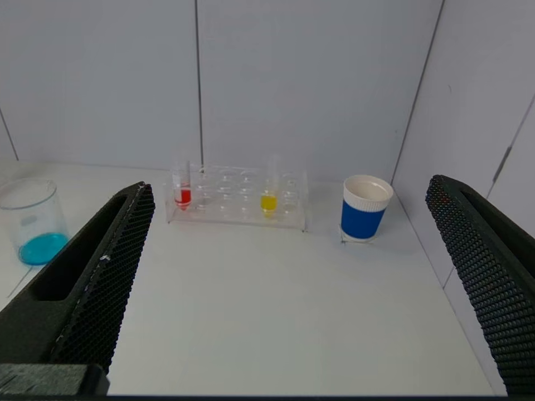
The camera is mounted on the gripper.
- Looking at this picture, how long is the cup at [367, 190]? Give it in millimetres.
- 108 mm.
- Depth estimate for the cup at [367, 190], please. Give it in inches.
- 23.0 in.
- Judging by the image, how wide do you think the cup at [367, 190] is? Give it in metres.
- 0.063 m.
